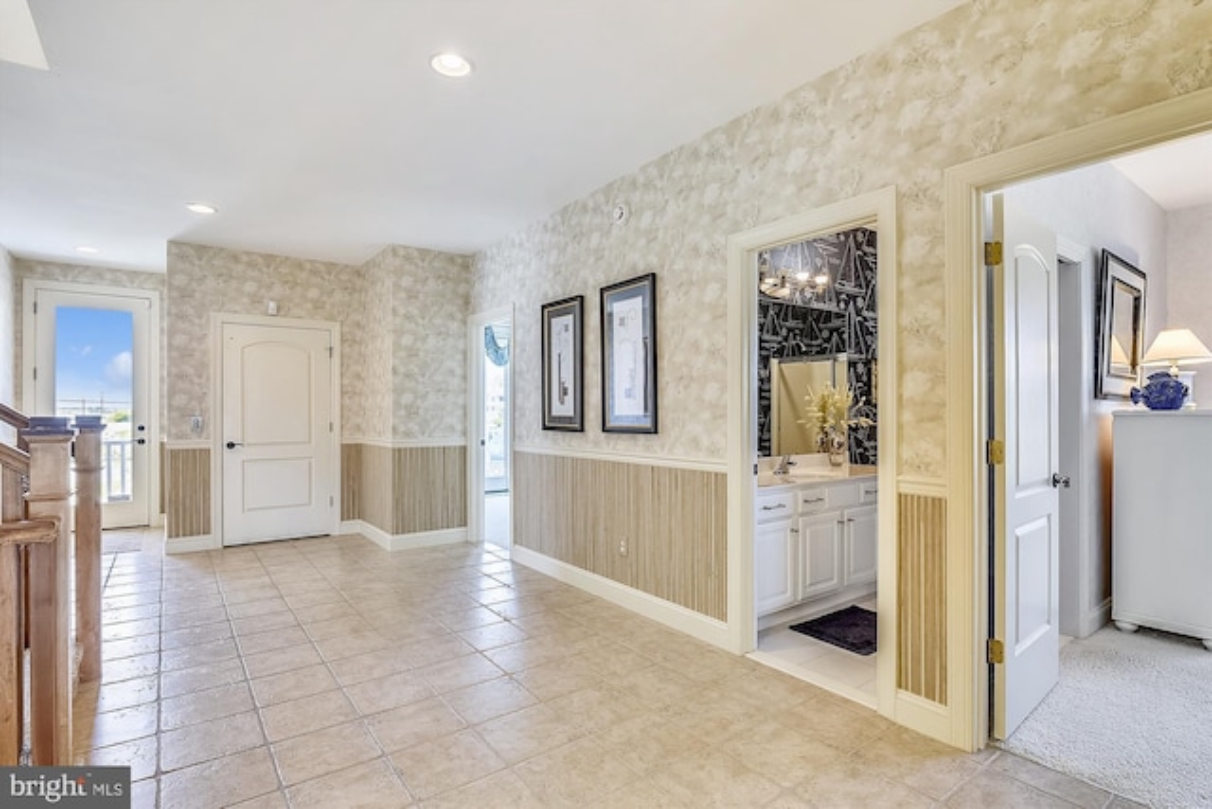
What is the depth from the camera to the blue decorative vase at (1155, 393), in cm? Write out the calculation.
Opposite edges: (1130, 391), (1189, 391)
Physical span parallel to the image plane ≈ 32.2 cm
Span in pixels = 1189 - 1130 = 59 px
Focal length ≈ 610 px
Depth = focal length × physical span / span in pixels = 610 × 32.2 / 59 = 332.9 cm
